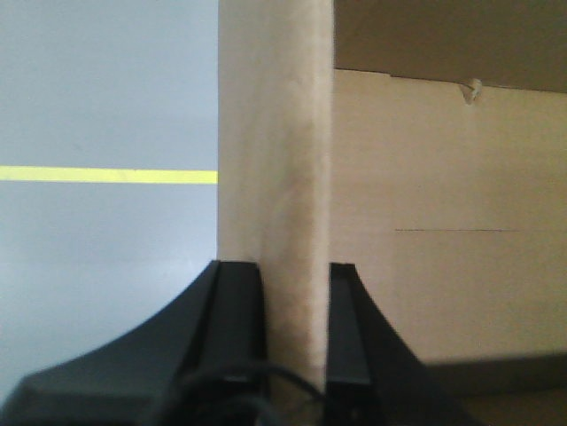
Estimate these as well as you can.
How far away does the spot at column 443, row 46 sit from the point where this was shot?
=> roughly 312 mm
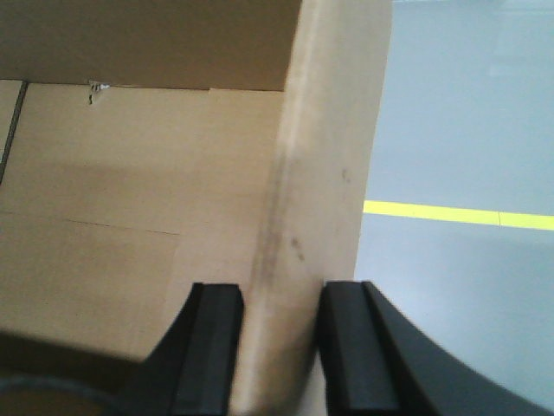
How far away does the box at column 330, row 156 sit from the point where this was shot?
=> roughly 113 mm
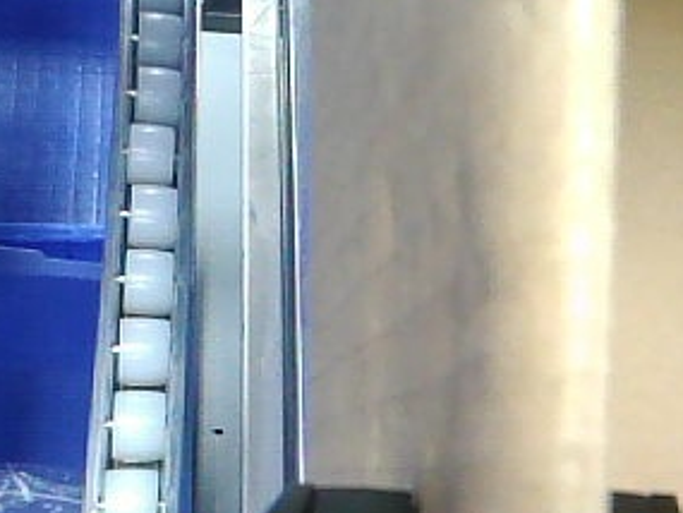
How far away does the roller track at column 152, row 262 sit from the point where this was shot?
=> roughly 566 mm
